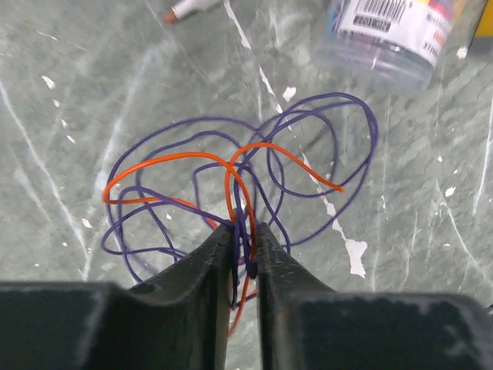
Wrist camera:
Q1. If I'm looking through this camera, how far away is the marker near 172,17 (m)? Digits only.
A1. 0.166

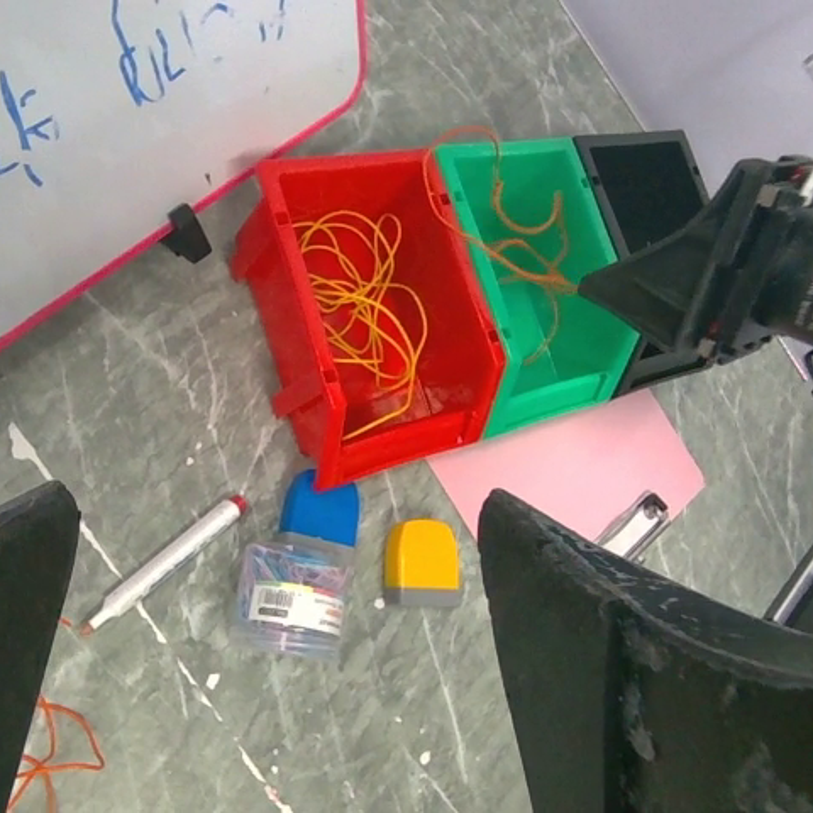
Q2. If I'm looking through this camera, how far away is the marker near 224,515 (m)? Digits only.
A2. 0.413

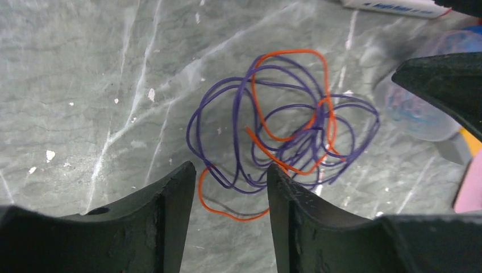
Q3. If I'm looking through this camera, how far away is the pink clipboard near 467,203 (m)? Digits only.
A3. 0.296

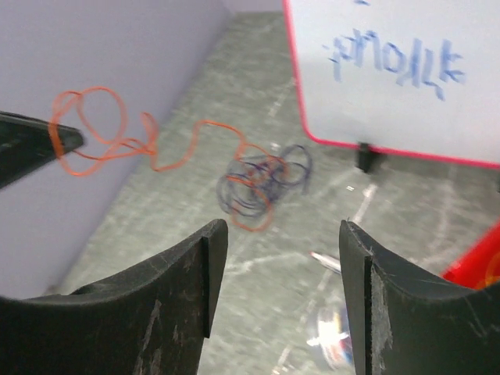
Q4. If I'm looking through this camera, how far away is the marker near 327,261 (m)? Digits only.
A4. 0.393

